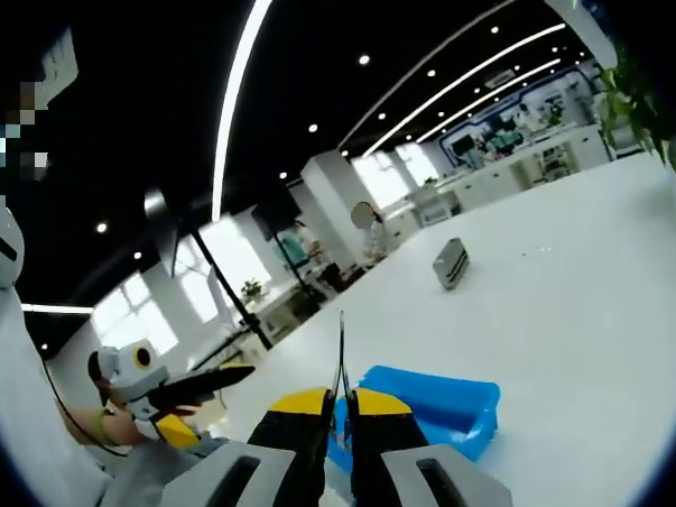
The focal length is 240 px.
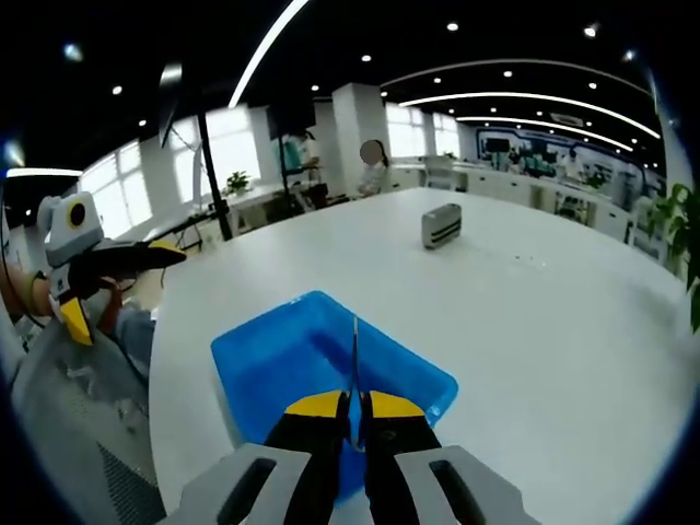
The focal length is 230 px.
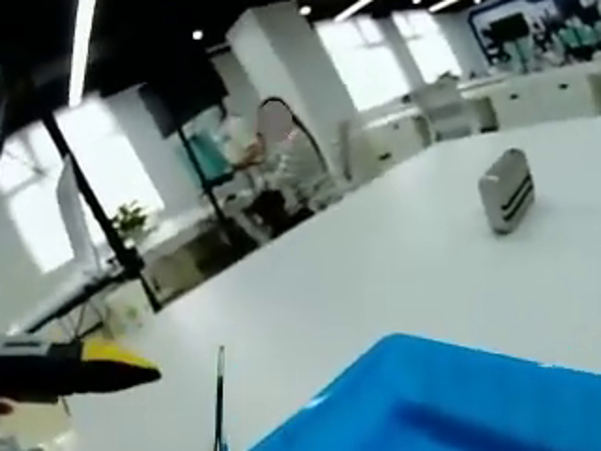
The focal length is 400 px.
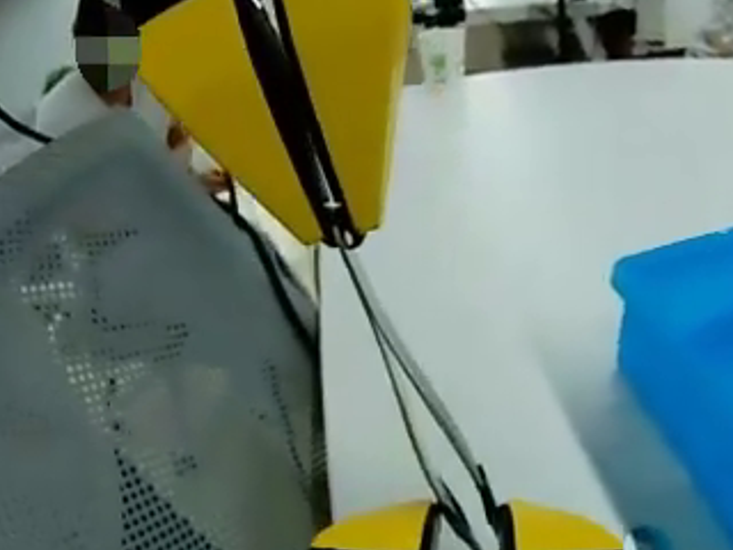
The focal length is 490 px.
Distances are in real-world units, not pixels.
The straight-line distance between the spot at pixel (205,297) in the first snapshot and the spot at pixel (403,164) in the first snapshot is 5.22 metres.
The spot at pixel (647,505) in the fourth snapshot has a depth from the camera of 0.13 metres.
